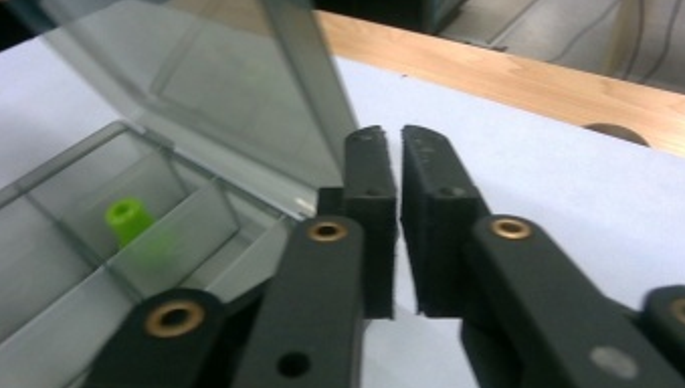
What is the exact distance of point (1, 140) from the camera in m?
0.35

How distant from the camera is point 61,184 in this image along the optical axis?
0.846 feet

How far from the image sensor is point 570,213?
23.3 centimetres

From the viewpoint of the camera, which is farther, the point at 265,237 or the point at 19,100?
the point at 19,100

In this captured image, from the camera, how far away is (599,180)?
24.6 cm

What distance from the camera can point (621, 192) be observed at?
0.779 ft

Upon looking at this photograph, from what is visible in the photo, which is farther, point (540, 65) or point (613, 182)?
point (540, 65)

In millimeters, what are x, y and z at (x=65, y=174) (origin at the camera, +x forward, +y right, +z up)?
(258, -159, 11)

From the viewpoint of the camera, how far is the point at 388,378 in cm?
18.7

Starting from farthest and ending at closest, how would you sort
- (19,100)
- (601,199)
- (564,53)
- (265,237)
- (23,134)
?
1. (564,53)
2. (19,100)
3. (23,134)
4. (601,199)
5. (265,237)

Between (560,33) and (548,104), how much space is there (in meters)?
1.60

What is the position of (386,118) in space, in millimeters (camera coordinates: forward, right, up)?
(310, 32, 54)

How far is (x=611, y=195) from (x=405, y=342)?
0.14 metres

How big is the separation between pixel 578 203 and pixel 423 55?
222 mm

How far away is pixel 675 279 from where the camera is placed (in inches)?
7.82

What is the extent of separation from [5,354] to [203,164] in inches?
4.33

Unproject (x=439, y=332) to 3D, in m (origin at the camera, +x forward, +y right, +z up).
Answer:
(0.198, 0.044, -0.062)

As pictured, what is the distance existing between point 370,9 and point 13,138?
1.34 m

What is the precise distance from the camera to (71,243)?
213mm

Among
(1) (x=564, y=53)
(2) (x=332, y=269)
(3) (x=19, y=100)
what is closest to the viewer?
(2) (x=332, y=269)

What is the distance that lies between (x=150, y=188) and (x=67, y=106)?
190mm

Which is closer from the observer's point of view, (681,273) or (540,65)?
(681,273)

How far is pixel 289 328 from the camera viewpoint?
5.4 centimetres
